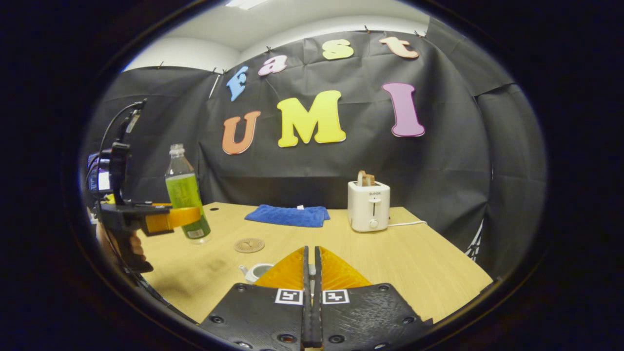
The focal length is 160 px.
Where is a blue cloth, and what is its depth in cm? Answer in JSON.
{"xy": [286, 216], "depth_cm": 67.7}
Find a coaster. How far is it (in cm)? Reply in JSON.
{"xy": [247, 245], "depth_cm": 42.2}
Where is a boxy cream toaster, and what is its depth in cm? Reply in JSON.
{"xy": [369, 198], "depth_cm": 47.4}
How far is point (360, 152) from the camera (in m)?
0.688
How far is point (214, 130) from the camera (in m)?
1.055
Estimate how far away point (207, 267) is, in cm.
28.4
